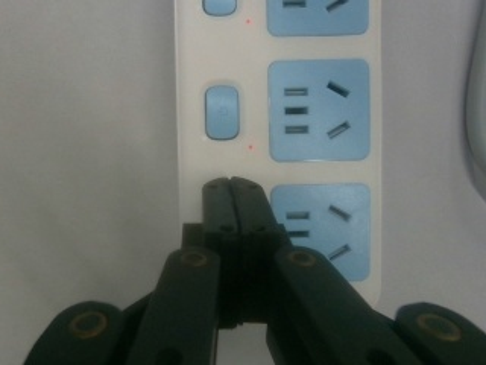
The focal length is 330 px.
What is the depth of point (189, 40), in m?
0.11
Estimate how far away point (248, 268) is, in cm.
7.8
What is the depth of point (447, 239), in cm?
14.3
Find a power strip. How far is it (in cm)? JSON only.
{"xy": [198, 163], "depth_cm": 11.4}
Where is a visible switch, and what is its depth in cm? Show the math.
Location: (220, 111)
Opposite edges: (222, 85), (222, 139)
Span in pixels = 139 − 85 = 54 px
True span ≈ 1.8 cm
Distance from the camera = focal length × true span ÷ span in pixels = 330 × 1.8 ÷ 54 = 11.0 cm
